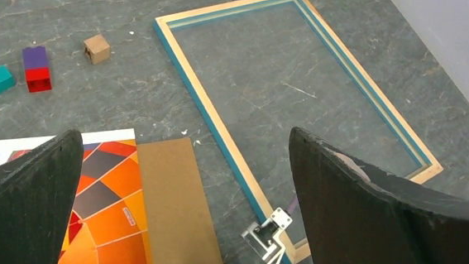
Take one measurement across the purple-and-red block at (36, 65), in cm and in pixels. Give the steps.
Real span ≈ 6.6 cm
Edges: (33, 47), (40, 91)
Apparent span = √((40 − 33)² + (91 − 47)²) = 45 px
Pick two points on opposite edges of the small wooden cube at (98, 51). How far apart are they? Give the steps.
Real span ≈ 4.1 cm
Edges: (91, 37), (103, 61)
Apparent span = √((103 − 91)² + (61 − 37)²) = 27 px
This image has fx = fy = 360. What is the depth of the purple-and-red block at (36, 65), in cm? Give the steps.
Distance from the camera = focal length × real span ÷ apparent span = 360 × 6.6 ÷ 45 = 52.8 cm
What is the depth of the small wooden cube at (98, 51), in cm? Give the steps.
Distance from the camera = focal length × real span ÷ apparent span = 360 × 4.1 ÷ 27 = 54.7 cm
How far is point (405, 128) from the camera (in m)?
0.624
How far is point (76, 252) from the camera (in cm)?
42.1
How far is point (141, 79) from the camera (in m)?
0.572
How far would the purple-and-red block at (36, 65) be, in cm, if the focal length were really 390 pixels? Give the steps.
Distance from the camera = focal length × real span ÷ apparent span = 390 × 6.6 ÷ 45 = 57.2 cm
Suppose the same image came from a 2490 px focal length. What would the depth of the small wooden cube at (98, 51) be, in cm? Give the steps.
Distance from the camera = focal length × real span ÷ apparent span = 2490 × 4.1 ÷ 27 = 378.1 cm
